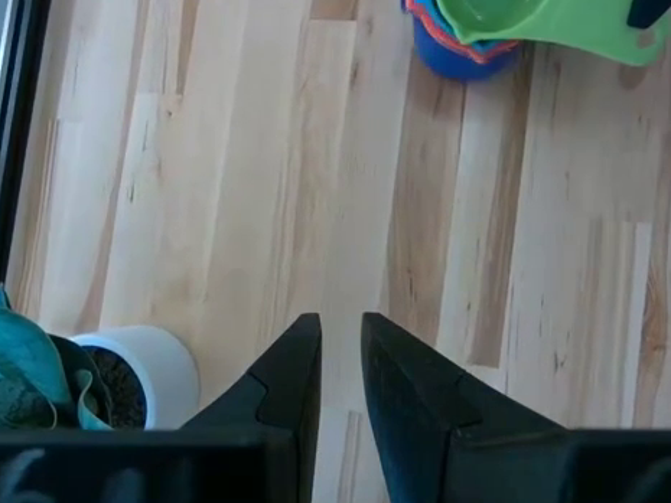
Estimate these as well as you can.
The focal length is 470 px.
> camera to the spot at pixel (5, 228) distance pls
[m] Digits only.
0.38
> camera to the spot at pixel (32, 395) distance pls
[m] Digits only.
0.24
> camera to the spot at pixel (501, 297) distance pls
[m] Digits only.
0.34
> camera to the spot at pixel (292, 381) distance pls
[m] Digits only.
0.07
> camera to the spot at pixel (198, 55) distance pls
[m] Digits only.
0.38
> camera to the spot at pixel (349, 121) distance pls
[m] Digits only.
0.36
